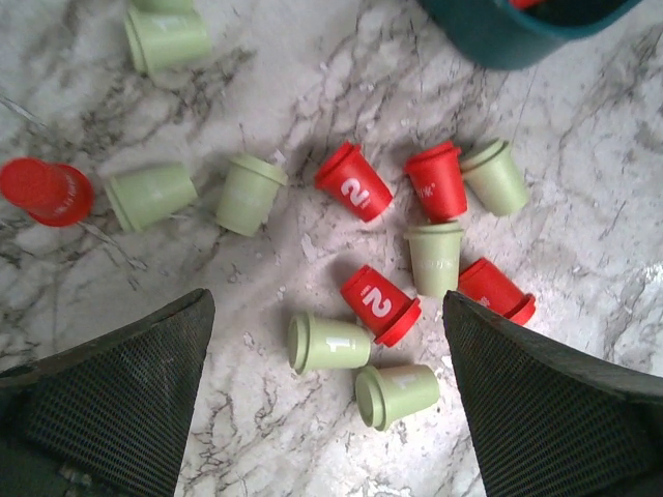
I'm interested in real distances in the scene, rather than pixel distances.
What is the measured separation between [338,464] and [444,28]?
0.290 m

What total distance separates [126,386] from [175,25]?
0.703 ft

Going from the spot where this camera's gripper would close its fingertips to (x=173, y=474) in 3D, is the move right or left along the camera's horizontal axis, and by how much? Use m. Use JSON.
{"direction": "left", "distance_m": 0.039}

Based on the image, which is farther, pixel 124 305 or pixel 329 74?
pixel 329 74

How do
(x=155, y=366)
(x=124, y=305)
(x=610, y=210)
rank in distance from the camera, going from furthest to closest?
(x=610, y=210) > (x=124, y=305) > (x=155, y=366)

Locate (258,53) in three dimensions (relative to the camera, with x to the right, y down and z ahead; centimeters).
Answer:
(-4.7, -12.6, 25.9)

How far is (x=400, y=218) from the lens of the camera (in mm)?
263

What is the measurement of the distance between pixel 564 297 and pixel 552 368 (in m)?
0.227

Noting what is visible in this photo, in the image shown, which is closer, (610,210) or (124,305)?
(124,305)

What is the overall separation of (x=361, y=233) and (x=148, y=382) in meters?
0.177

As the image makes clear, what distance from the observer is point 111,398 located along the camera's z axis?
8.3 centimetres

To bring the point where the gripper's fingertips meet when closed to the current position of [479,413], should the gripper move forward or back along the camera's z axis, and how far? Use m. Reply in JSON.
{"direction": "back", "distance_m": 0.037}

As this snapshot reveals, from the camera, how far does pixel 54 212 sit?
8.50 inches

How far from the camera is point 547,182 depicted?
0.913 ft

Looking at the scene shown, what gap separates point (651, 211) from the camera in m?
0.287

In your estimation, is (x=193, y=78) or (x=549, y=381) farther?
(x=193, y=78)

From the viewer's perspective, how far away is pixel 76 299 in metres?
0.234

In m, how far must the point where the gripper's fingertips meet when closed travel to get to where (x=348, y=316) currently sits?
0.108

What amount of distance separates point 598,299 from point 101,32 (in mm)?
368

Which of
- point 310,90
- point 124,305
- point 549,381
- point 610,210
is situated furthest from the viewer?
point 610,210

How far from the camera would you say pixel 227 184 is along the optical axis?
0.226 metres

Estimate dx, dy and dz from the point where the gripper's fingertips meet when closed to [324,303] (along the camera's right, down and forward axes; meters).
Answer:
(0.002, 0.016, 0.103)

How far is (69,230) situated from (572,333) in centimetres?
32.6

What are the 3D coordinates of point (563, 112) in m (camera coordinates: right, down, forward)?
(0.164, -0.097, 0.284)

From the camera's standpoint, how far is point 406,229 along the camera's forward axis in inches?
10.34

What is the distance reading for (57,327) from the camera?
232 millimetres

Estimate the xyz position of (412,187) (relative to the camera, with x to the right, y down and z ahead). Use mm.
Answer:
(53, -41, 265)
